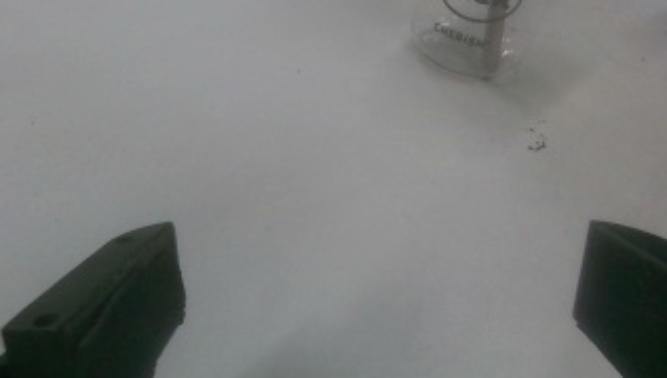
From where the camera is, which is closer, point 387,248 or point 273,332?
point 273,332

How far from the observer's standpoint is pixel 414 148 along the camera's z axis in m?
0.222

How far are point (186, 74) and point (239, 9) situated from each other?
0.079 meters

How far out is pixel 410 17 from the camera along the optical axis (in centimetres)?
31.8

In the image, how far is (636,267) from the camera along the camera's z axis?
0.078 m

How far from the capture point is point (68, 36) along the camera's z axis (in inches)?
9.93

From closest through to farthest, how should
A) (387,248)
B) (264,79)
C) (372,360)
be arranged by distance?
(372,360) → (387,248) → (264,79)

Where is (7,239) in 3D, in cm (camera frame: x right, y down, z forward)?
(-11.4, 1.8, 15.9)

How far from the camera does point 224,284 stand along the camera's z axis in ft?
0.516

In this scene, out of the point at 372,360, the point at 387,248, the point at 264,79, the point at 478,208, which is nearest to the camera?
the point at 372,360

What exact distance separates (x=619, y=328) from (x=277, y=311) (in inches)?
4.01

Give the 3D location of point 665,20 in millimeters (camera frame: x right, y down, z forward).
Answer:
(268, -136, 373)

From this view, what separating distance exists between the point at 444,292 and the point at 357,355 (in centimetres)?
4.2

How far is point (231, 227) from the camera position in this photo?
0.175 m

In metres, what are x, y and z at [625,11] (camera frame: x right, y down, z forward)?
(0.236, -0.143, 0.375)

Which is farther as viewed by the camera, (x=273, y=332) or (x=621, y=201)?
(x=621, y=201)

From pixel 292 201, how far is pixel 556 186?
0.409ft

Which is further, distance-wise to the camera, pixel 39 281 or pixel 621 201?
pixel 621 201

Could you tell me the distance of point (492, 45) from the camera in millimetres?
251

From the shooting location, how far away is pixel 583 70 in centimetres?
29.8

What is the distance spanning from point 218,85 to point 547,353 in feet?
0.628

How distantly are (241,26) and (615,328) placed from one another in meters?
0.258

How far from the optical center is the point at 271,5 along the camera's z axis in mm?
306
